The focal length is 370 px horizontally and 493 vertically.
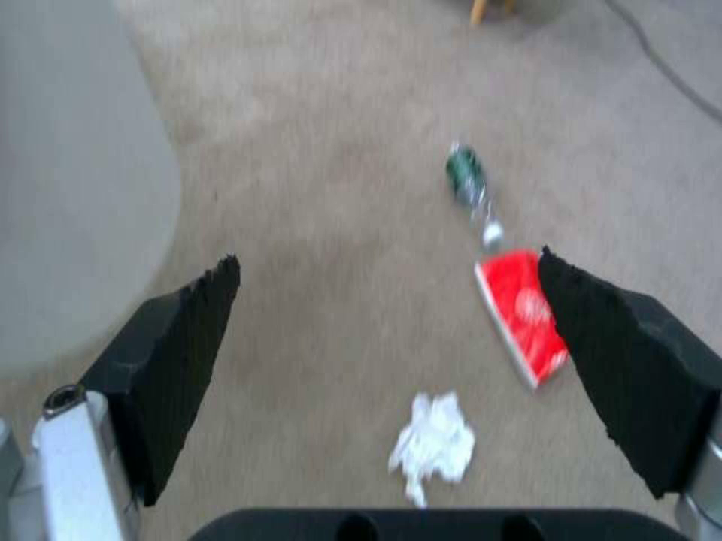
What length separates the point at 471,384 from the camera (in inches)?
19.93

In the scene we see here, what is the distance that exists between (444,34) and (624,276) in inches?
27.95

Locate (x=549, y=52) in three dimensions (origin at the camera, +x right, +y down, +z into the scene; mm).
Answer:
(555, -483, 1078)

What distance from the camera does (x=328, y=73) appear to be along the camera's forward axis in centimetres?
89.5

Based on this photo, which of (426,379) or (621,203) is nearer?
(426,379)

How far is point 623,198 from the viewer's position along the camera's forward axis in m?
0.748

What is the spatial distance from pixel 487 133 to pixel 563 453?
21.37 inches

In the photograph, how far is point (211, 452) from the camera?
1.419 ft

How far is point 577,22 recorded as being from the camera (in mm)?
1213

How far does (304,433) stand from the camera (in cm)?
45.3

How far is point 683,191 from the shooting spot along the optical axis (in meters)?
0.779

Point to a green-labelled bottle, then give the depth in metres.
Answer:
(471, 183), 0.649 metres

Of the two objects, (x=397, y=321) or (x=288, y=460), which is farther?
(x=397, y=321)

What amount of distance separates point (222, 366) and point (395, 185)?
39.5cm

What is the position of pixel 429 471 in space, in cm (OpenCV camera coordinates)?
(8.0, 17.9, 43.3)

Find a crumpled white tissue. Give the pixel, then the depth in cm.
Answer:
(435, 445), 44.4 cm

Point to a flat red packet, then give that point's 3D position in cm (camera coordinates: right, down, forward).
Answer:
[521,316], at (23.4, 5.1, 53.5)

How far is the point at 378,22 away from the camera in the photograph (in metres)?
1.071

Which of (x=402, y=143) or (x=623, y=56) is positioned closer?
(x=402, y=143)

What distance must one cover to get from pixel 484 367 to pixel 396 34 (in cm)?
79.7
